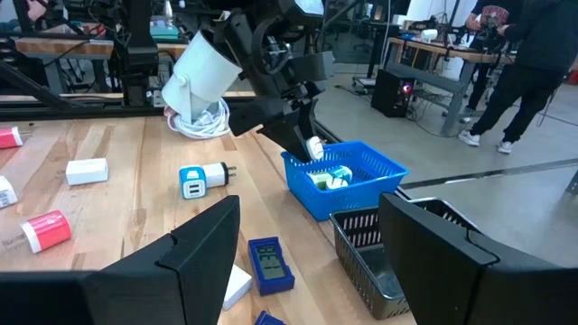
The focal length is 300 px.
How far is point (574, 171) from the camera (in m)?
2.65
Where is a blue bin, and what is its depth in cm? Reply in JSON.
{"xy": [358, 157], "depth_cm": 49.0}
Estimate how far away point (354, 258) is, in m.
0.28
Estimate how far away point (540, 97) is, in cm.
243.9
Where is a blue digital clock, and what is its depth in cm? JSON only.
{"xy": [274, 276], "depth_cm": 29.4}
